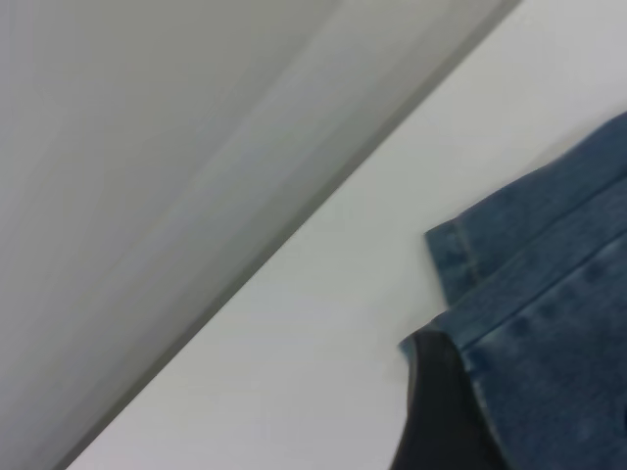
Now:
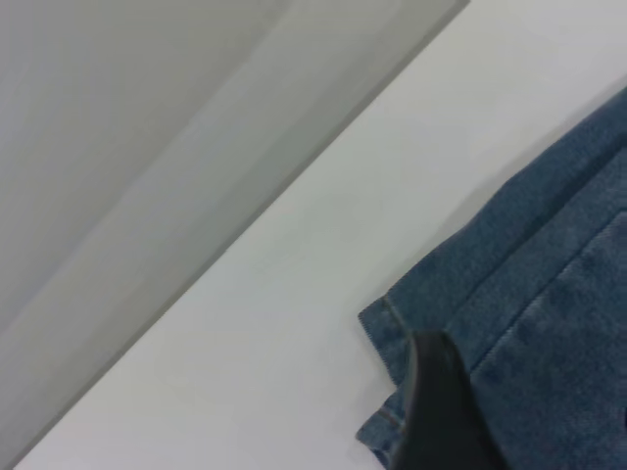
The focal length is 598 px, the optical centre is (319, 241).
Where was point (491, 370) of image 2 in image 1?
[601, 336]
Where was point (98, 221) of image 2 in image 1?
[168, 195]
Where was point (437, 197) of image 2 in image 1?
[532, 158]
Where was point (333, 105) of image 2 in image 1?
[412, 69]
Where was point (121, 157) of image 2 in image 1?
[193, 128]
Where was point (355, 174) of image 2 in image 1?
[439, 138]
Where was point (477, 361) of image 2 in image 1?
[585, 327]
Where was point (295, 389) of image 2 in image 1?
[380, 360]
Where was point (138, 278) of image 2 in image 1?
[209, 252]
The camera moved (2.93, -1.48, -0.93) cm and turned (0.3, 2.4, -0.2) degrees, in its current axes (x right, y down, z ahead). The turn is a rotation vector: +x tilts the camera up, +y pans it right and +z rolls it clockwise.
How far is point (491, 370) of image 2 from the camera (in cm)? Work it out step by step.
Match in image 1: (601, 336)
Lens distortion: small
Corrected for the turn = (601, 336) rotated by (-0.3, -2.4, 0.2) degrees = (571, 338)
Disparity in x = 571 − 491 = 80 px
Pixels from centre = 571 − 319 = 252 px
Depth = (focal length × move right − pixels from centre × move ahead) ÷ disparity = (598 × 2.93 − 252 × (-0.93)) ÷ 80 = (1752.14 − (-234.36)) ÷ 80 = 1986.5 ÷ 80 = 24.8 cm
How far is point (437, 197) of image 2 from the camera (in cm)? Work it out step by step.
Match in image 1: (532, 158)
Lens distortion: small
Corrected for the turn = (532, 158) rotated by (-0.3, -2.4, 0.2) degrees = (504, 163)
Disparity in x = 504 − 437 = 67 px
Pixels from centre = 504 − 319 = 185 px
Depth = (focal length × move right − pixels from centre × move ahead) ÷ disparity = (598 × 2.93 − 185 × (-0.93)) ÷ 67 = (1752.14 − (-172.05)) ÷ 67 = 1924.19 ÷ 67 = 28.7 cm
